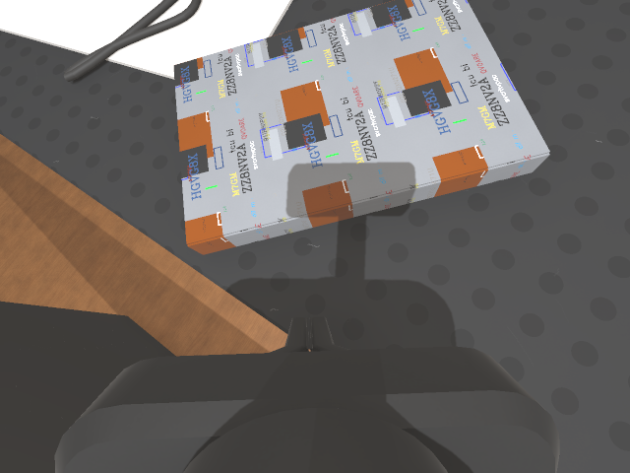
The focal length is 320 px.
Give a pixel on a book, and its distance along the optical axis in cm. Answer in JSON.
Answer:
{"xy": [346, 122], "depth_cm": 17.7}

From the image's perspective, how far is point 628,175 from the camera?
164 millimetres

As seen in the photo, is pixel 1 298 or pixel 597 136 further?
pixel 1 298

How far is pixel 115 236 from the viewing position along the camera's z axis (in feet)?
3.839

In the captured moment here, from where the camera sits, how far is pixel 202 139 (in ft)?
0.618

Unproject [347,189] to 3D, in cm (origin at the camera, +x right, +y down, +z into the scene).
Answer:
(1.7, -2.4, 16.4)

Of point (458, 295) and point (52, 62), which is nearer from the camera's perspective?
point (458, 295)

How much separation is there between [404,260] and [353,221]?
35 millimetres

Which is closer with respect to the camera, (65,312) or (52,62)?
(52,62)

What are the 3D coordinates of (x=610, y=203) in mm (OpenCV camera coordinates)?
(150, -17, 161)

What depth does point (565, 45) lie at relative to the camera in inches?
7.64

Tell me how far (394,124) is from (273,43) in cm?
10.0

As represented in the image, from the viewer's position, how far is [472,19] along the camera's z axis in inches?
7.39

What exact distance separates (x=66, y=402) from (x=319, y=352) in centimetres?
66.1

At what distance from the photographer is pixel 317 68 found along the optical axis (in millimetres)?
193

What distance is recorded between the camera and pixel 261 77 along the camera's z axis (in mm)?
197

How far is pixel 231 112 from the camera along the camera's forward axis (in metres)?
0.191

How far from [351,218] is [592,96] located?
15.4cm
